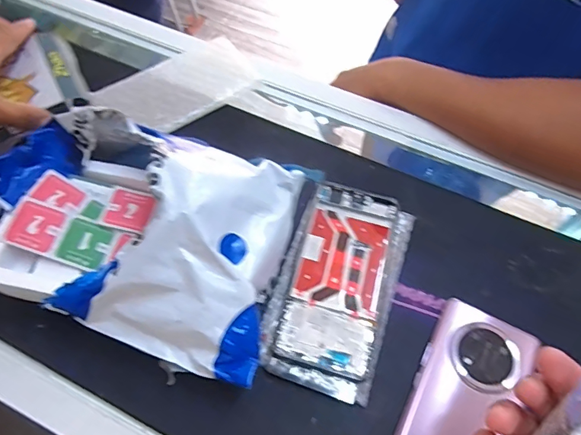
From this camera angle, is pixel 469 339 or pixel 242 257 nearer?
pixel 242 257

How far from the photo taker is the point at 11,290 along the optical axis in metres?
0.331

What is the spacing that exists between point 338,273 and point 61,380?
9.03 inches

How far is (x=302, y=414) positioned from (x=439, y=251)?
0.184 meters

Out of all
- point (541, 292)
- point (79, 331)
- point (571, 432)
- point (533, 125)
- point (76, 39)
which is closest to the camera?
point (571, 432)

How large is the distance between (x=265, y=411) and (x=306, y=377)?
39 mm

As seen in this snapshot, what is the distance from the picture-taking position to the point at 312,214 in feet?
1.332

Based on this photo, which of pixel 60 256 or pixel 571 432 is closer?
pixel 571 432

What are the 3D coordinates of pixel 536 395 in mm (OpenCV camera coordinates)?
(132, 96, 255)

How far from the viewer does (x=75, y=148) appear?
0.370 m

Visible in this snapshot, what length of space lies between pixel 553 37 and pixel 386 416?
456mm

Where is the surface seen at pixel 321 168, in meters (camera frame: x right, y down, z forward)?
(0.029, -0.047, 0.445)

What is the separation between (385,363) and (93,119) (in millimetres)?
292

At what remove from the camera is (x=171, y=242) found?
0.303 meters

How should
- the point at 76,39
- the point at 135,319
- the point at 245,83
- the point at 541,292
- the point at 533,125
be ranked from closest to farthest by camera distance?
the point at 135,319 < the point at 541,292 < the point at 533,125 < the point at 245,83 < the point at 76,39

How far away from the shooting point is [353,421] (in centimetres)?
33.1

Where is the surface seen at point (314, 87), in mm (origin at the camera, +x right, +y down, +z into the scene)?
(26, -142, 502)

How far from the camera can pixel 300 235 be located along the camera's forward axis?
1.301ft

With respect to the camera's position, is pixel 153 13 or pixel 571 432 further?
pixel 153 13

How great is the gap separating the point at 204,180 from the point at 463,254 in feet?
0.783

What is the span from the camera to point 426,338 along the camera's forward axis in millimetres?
368

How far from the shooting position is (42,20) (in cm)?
77.9

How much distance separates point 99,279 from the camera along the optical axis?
314mm
